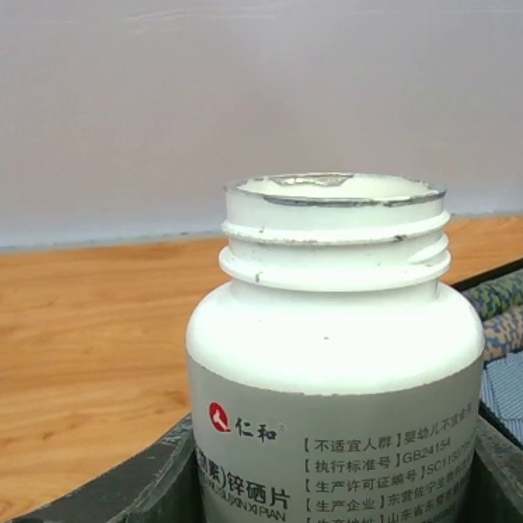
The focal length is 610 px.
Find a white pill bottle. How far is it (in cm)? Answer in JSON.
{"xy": [335, 337], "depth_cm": 8.5}
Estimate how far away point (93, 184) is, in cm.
67.7
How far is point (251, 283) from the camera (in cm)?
8.8
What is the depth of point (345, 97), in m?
0.658
